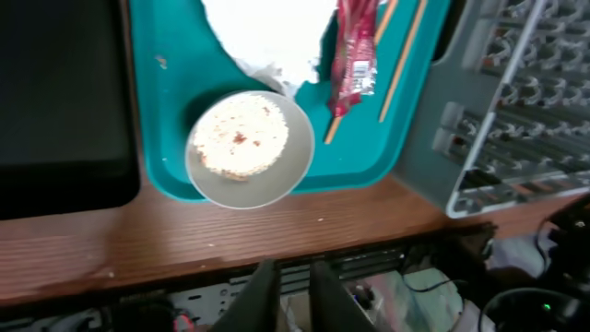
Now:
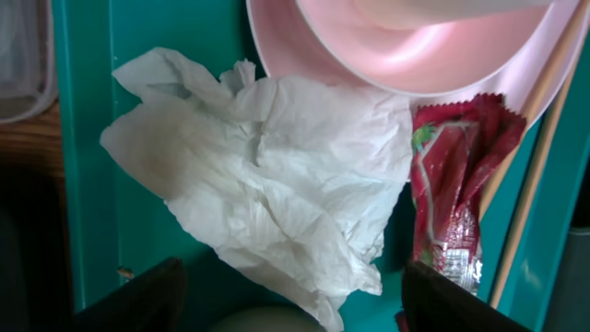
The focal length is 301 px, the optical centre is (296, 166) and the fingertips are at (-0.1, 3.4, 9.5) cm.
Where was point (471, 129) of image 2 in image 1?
out of view
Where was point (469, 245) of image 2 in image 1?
[369, 58]
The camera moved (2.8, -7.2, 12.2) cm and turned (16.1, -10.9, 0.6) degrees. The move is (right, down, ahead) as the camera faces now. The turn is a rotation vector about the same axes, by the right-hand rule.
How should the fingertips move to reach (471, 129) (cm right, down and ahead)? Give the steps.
In image 1: out of view, so can't triangulate
Estimated depth ≈ 14.0 cm
Right of the camera ≈ 8.3 cm
Down from the camera ≈ -1.8 cm
From the fingertips = (right, down, depth) − fingertips = (8.3, -1.8, 14.0) − (-0.1, 3.4, 9.5) = (8.4, -5.2, 4.5) cm
Between the fingers? no
